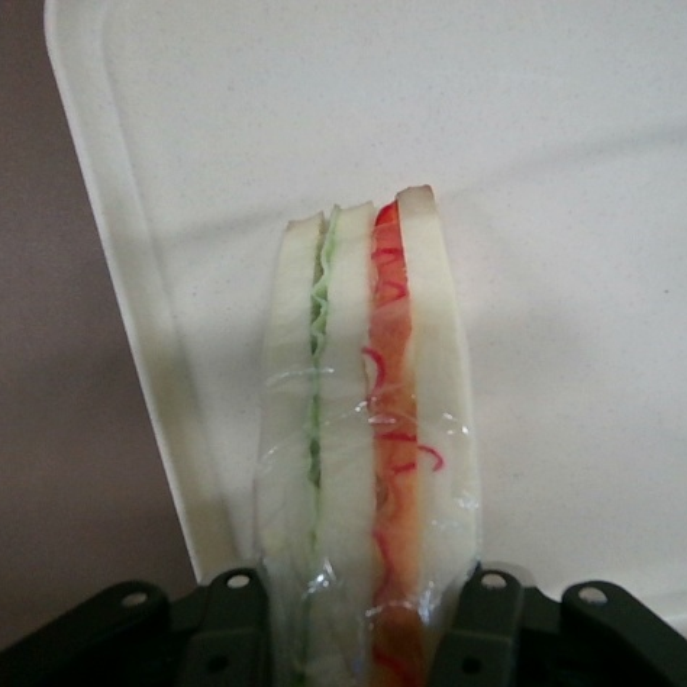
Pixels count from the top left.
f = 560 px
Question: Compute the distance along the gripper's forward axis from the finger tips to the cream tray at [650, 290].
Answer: roughly 3.5 cm

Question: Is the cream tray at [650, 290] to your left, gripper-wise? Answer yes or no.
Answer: no

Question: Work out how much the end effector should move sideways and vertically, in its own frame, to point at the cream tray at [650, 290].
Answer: 8.9 cm to the right, then 6.9 cm up

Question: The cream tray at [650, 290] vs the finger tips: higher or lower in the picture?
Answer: higher

